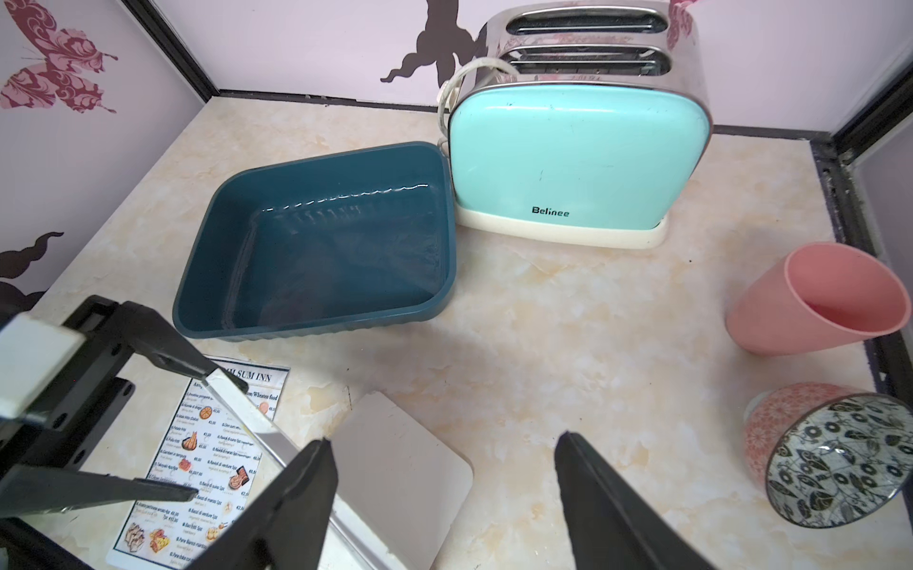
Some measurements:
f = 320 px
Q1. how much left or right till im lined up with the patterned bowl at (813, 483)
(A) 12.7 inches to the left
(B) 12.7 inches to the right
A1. B

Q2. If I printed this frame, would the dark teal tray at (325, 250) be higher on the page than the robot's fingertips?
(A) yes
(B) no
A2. A

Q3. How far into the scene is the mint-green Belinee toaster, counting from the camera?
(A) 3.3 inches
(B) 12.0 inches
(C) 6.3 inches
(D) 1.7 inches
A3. B

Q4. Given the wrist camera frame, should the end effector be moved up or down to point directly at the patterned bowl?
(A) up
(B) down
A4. B

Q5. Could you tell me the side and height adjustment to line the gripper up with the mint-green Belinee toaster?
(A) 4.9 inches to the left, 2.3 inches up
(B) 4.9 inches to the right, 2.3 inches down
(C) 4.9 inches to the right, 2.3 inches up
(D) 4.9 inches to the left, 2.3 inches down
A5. C

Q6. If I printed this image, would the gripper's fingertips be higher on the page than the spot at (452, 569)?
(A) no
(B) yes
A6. B

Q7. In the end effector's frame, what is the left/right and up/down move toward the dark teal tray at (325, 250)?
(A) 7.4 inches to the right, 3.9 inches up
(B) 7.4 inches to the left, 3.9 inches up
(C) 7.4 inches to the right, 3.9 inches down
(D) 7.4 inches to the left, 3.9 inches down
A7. D

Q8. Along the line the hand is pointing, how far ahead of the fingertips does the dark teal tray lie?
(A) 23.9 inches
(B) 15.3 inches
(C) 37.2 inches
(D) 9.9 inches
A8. B

